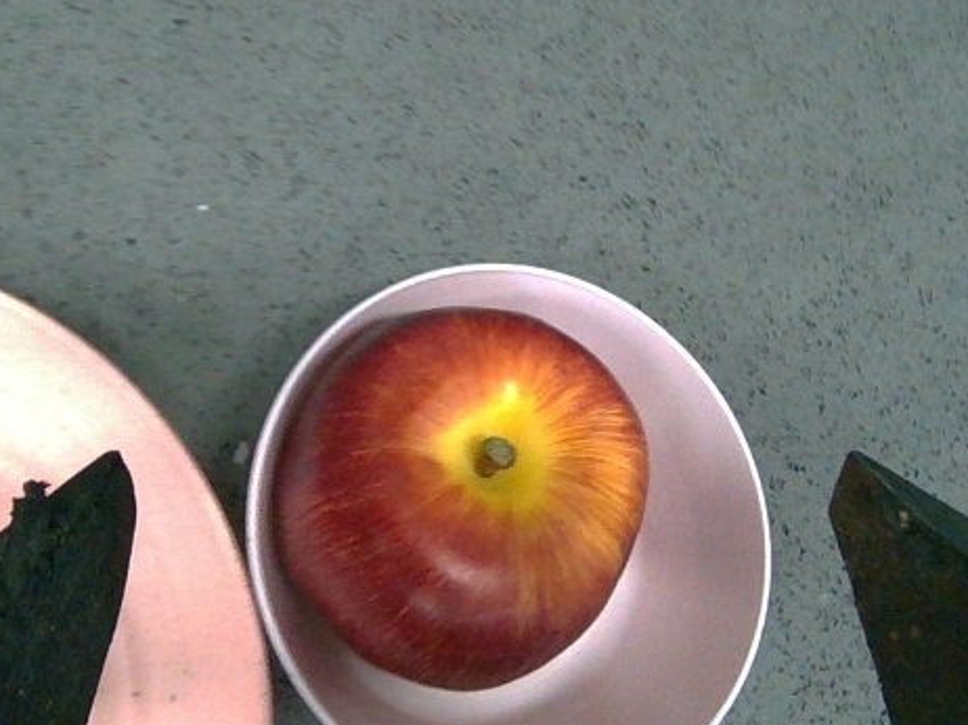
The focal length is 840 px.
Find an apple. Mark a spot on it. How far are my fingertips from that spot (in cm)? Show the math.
Where the fingertips would meet: at (481, 483), depth ≈ 10.2 cm
Apple: at (462, 485), depth ≈ 15.5 cm
Ahead = object depth − fingertip depth = 15.5 − 10.2 = 5.3 cm
Right of the fingertips ≈ 0.2 cm
Down from the fingertips ≈ 1.0 cm
Distance = √(ahead² + right² + down²) = √(5.3² + 0.2² + 1.0²) = 5.4 cm
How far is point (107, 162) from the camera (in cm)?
24.3
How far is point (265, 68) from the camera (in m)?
0.267
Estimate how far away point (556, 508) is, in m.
0.155
